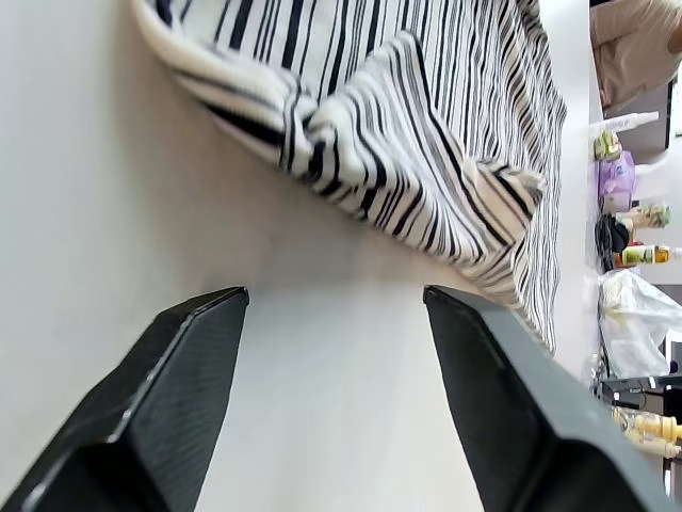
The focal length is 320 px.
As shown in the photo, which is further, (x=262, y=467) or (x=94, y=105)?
(x=262, y=467)

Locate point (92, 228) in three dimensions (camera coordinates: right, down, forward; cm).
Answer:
(-5.7, -1.1, 7.5)

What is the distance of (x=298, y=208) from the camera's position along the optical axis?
0.373ft

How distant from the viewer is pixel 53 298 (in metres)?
0.071

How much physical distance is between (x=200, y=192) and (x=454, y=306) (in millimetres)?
75

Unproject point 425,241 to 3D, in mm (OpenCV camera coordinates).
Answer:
(40, -16, 149)

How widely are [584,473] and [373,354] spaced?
0.324 feet

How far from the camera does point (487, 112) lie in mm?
221

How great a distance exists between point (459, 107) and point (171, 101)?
0.164 m

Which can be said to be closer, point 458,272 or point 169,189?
point 169,189

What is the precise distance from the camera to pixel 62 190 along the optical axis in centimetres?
7.2

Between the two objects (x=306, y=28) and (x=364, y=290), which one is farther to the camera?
(x=364, y=290)

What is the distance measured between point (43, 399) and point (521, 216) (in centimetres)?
22.0

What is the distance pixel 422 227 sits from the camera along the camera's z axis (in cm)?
14.3

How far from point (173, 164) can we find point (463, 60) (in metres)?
0.187

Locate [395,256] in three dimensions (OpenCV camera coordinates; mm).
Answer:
(27, -9, 153)

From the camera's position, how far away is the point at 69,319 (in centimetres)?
7.3

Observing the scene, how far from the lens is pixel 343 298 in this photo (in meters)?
0.132

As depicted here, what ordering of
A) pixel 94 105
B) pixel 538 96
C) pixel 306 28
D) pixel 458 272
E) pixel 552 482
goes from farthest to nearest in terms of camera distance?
pixel 538 96 > pixel 458 272 > pixel 306 28 > pixel 94 105 > pixel 552 482

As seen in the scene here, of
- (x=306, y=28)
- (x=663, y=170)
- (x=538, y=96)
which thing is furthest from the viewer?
(x=663, y=170)

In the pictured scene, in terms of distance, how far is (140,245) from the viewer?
3.20 inches

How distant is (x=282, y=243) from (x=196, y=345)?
0.051 meters

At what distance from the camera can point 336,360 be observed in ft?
0.424
